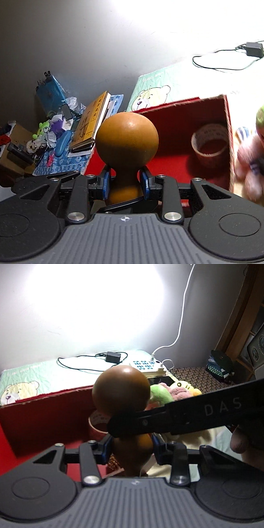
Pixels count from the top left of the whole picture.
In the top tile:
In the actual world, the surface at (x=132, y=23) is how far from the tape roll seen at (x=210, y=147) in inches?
20.2
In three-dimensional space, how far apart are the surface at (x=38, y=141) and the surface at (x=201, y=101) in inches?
39.0
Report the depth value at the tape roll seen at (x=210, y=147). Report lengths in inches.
13.8
